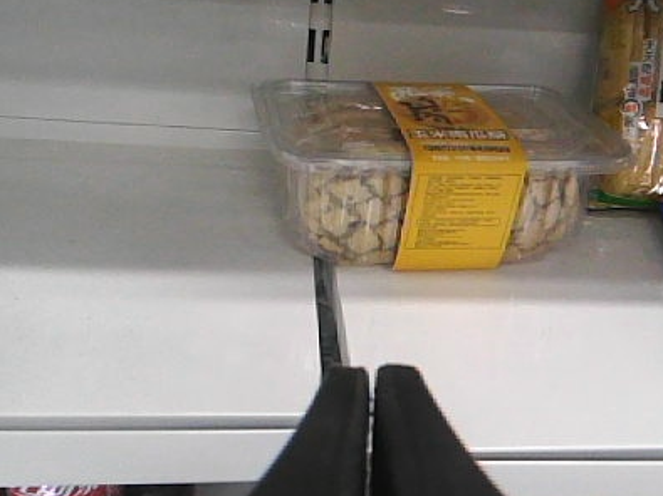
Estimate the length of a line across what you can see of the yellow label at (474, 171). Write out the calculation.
Real span ≈ 7.4 cm
Opposite edges: (411, 178), (526, 166)
Span in the image = √((526 - 411)² + (178 - 166)²) = 116 px
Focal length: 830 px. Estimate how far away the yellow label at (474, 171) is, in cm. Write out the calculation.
Distance from the camera = focal length × real span / span in the image = 830 × 7.4 / 116 = 52.9 cm
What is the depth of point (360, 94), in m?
0.61
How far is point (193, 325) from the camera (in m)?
0.48
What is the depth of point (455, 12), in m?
0.70
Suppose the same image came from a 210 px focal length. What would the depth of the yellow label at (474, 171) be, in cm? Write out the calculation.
Distance from the camera = focal length × real span / span in the image = 210 × 7.4 / 116 = 13.4 cm
